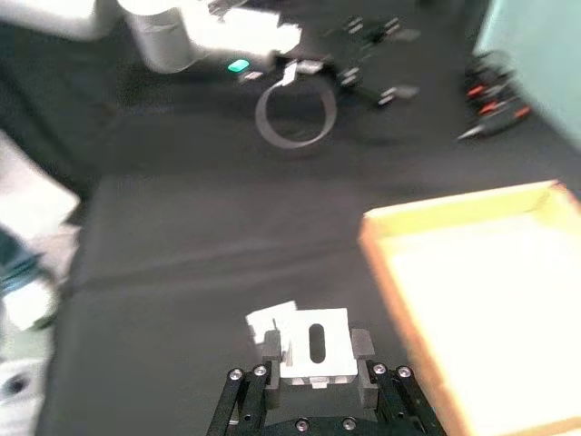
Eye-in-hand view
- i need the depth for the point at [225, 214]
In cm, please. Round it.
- Roughly 37cm
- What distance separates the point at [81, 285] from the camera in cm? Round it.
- Roughly 31cm
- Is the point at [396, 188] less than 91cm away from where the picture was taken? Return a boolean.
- True
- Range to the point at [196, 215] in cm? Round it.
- Roughly 37cm
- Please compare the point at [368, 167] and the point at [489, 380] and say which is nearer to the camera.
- The point at [489, 380]
